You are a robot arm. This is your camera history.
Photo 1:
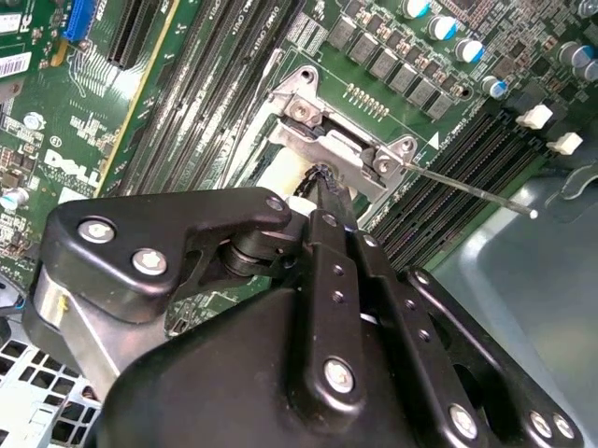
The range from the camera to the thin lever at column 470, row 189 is 0.131 m.
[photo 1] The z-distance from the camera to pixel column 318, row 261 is 0.095 m.
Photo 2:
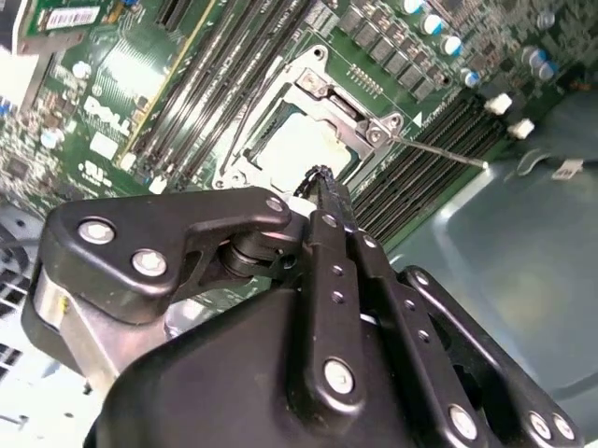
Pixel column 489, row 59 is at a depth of 0.191 m.
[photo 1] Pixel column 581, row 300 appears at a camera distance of 0.141 m.
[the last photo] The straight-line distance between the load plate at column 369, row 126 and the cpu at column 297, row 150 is 0.042 m.
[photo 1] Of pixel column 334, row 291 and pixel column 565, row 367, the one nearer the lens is pixel column 334, row 291.
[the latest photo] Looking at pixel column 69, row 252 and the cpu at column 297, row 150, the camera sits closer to pixel column 69, row 252.
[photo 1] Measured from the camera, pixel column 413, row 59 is 0.153 m away.
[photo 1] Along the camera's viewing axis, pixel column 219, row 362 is 0.064 m out.
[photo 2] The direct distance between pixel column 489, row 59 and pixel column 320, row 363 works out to 0.193 m.
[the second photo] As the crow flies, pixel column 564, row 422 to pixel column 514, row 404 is 0.014 m.
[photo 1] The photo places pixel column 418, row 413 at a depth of 0.070 m.
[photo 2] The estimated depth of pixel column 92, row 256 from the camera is 0.067 m.
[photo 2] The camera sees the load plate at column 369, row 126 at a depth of 0.205 m.
